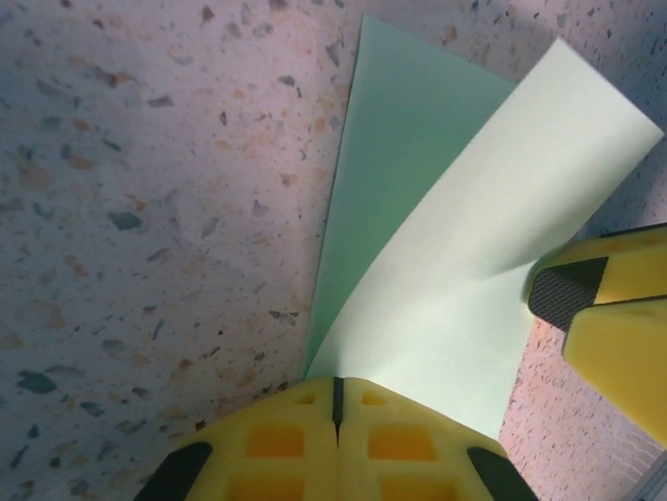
[request] Please report the distance between the lens and point (107, 392).
[reply] That's 6.4 cm.
[request] I'm trying to figure out if point (510, 251) or point (373, 291) is closer to the camera. Which?
[reply] Pretty sure it's point (373, 291).
[request] Estimate depth: point (465, 207).
[reply] Somewhere near 10.3 cm.
[request] Looking at this photo, what's the depth of point (417, 300)?
[reply] It's roughly 10.3 cm from the lens.
